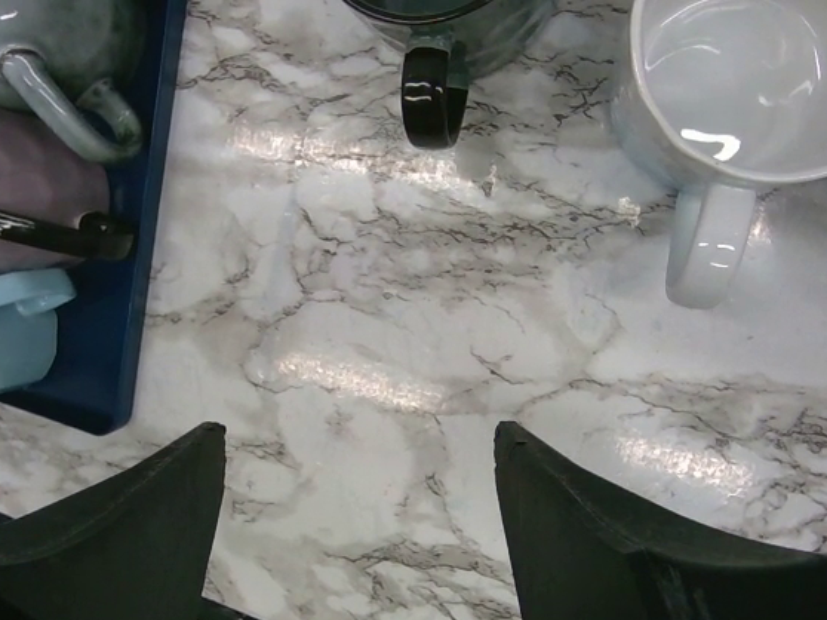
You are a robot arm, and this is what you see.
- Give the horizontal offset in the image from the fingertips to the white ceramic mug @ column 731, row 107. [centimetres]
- Maybe 15.2 centimetres right.
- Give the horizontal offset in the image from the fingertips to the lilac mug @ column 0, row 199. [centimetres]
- Maybe 16.6 centimetres left.
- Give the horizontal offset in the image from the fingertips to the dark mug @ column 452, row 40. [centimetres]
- Maybe 3.1 centimetres right.
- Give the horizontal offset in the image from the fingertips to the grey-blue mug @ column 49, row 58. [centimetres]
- Maybe 13.6 centimetres left.
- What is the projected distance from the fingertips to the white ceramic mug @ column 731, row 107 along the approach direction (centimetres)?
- Estimated 15.2 centimetres.
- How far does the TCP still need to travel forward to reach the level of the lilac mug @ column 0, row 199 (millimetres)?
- Something like 144 millimetres.
